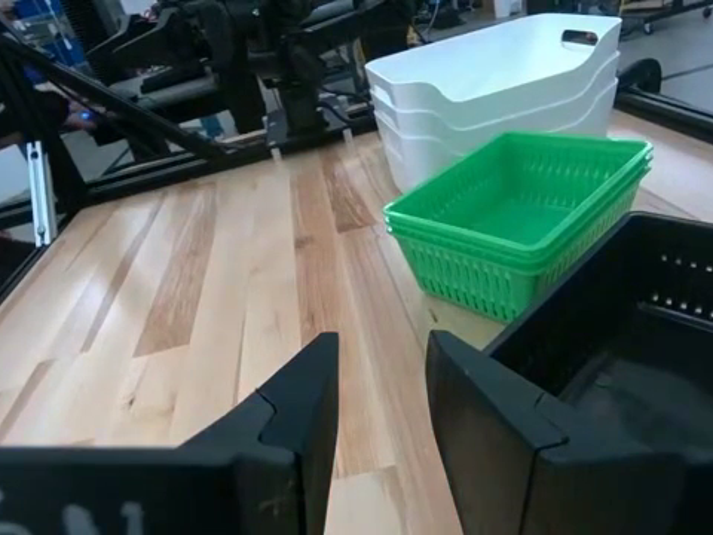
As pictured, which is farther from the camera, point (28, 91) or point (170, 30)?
point (28, 91)

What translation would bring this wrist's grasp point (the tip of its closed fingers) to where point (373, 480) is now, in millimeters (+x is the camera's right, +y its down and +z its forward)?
(2, 89, 133)

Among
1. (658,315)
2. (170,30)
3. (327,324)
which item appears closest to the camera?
(658,315)

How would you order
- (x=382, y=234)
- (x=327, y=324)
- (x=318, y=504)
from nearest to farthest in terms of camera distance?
(x=318, y=504), (x=327, y=324), (x=382, y=234)

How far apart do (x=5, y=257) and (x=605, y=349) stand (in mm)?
720

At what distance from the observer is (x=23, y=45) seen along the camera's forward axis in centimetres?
60.6

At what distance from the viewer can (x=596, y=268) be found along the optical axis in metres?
0.259

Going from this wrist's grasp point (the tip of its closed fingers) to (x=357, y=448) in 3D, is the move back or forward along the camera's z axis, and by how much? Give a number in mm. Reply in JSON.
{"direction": "forward", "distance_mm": 151}

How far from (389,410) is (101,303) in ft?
1.075

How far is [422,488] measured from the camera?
9.19 inches

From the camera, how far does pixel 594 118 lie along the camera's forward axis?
16.80 inches

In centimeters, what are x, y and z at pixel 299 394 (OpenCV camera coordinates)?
(-0.9, 1.9, 7.3)

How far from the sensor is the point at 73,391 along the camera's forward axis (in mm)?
351

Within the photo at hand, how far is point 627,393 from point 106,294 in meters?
0.452

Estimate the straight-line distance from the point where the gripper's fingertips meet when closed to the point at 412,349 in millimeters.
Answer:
212

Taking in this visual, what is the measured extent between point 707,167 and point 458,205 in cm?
24.0

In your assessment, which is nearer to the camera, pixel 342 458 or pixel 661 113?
pixel 342 458

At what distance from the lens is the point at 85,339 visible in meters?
0.410

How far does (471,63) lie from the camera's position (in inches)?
20.09

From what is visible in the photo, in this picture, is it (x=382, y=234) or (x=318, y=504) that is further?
(x=382, y=234)

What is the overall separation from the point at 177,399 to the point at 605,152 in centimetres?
34.7

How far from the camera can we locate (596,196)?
29.2 cm

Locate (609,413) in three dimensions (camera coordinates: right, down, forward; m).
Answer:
(0.126, 0.073, 0.243)

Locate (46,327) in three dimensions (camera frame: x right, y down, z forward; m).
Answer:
(-0.296, 0.057, 0.443)

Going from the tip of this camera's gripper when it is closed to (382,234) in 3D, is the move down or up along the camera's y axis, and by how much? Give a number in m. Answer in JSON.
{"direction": "up", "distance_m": 0.051}

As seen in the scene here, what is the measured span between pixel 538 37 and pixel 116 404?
1.687 feet

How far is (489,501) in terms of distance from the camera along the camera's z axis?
72mm
